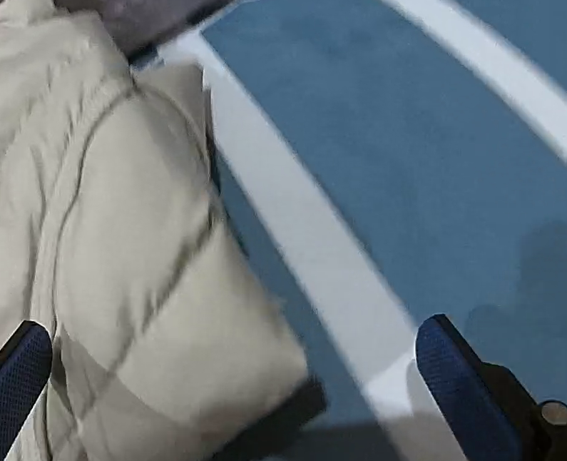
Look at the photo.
Operator: Find the depth of the spot at (85, 44).
Robot: 15 centimeters
Operator: Which has the larger distance to the camera, the spot at (253, 445) or the spot at (80, 276)?
Robot: the spot at (253, 445)
Operator: If I'm looking through this camera, how far away is the spot at (249, 332)?
Robot: 11 centimeters
Operator: So which is further, the spot at (272, 118) or the spot at (154, 153)?
Robot: the spot at (272, 118)
Operator: distance from the spot at (80, 276) to the spot at (272, 118)?
Robot: 13 centimeters
